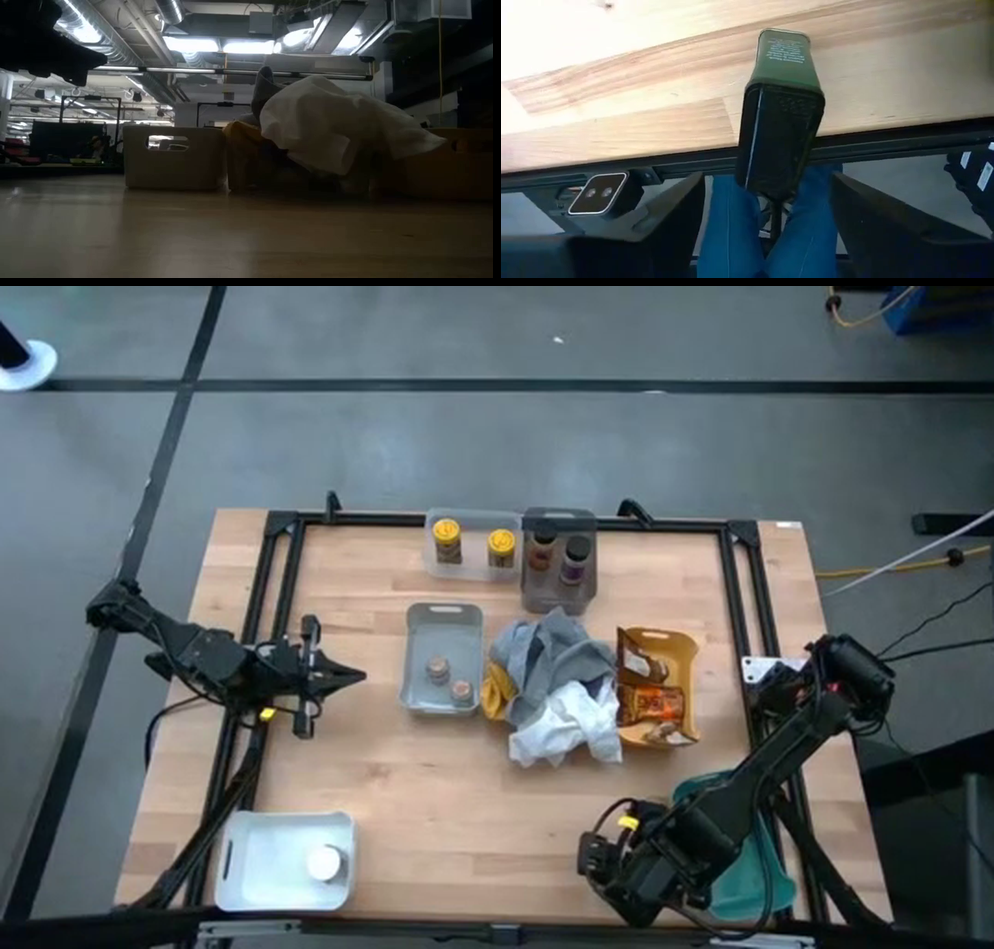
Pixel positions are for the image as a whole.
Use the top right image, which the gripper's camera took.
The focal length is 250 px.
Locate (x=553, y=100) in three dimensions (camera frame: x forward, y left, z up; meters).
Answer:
(0.213, 0.166, 0.033)

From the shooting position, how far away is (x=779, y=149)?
0.353 feet

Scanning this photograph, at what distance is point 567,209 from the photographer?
0.766 ft

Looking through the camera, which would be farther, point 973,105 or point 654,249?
point 973,105

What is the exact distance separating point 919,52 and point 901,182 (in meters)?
1.329

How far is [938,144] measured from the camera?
18.8 cm

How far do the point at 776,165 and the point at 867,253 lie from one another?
49 mm

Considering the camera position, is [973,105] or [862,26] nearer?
[862,26]

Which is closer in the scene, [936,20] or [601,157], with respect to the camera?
[936,20]

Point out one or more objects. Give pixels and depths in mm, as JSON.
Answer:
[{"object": "dark green flat tin", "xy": [779, 108], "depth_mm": 96}]

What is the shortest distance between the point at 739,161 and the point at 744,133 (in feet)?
0.057

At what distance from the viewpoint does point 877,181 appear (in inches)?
50.14

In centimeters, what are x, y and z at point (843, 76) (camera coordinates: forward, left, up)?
(17.1, -6.7, 4.2)

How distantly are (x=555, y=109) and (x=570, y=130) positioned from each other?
24 mm

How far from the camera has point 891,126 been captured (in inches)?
7.49

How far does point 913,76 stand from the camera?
16.5cm

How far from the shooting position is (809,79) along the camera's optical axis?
0.326 feet

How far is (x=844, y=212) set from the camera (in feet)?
0.316
